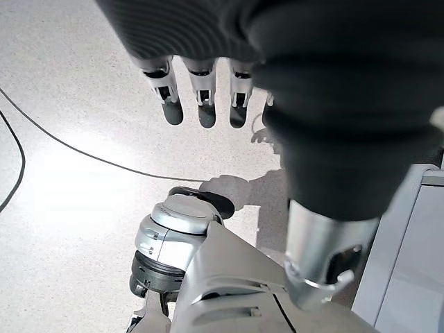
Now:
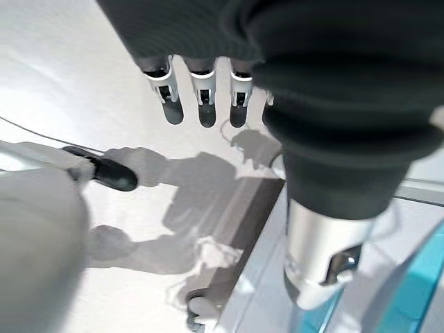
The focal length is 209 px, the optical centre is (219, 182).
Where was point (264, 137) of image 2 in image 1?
hidden
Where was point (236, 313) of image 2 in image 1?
out of view
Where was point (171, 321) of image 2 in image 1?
out of view
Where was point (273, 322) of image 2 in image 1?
out of view
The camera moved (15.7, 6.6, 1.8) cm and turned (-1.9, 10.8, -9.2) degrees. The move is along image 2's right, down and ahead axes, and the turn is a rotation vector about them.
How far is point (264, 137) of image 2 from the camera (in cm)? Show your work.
Same point in image 1: hidden, so can't triangulate
Depth ≈ 78.1 cm
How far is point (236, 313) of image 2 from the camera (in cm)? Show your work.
Same point in image 1: out of view, so can't triangulate
Depth ≈ 59.0 cm
